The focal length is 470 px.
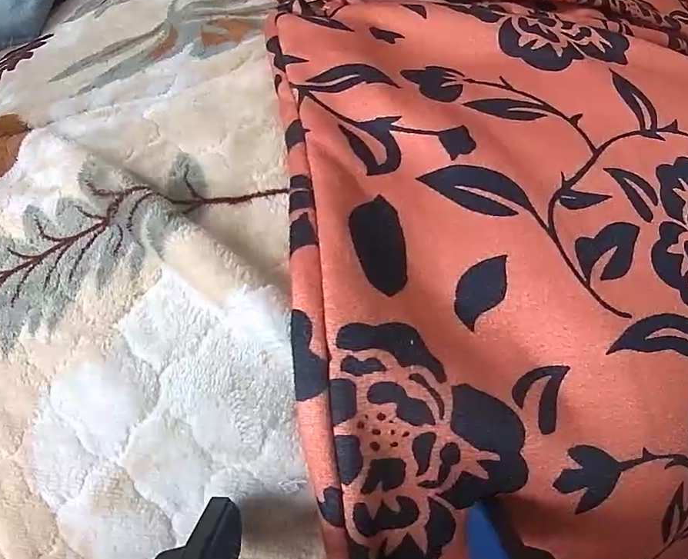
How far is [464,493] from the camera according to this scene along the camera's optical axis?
0.353 ft

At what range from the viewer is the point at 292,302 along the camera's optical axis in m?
0.129

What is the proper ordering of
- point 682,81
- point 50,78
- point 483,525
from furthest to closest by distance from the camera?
point 50,78 → point 682,81 → point 483,525

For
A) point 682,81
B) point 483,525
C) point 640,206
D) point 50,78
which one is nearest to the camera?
point 483,525

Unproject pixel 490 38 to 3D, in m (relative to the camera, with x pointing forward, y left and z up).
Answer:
(0.170, -0.058, 0.102)

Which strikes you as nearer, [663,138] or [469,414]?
[469,414]

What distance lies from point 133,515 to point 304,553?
0.052 meters

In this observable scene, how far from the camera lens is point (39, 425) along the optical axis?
12.6 cm

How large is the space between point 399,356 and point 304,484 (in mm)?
43

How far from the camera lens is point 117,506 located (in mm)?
116

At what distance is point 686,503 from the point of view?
0.108 m

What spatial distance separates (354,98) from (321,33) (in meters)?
0.039

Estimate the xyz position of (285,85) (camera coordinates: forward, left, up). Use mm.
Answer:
(170, 22, 75)

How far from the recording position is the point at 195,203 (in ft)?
0.525

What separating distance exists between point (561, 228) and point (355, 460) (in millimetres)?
92

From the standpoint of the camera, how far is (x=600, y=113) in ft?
0.501

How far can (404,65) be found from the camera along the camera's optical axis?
16.9 cm

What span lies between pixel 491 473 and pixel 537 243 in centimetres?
6.8

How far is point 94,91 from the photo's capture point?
22.1cm

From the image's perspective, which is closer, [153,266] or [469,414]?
[469,414]

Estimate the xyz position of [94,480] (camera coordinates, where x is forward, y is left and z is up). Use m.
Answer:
(0.118, 0.077, -0.057)

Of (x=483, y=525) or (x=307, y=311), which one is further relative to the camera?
(x=307, y=311)

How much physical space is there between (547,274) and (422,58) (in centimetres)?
10.1
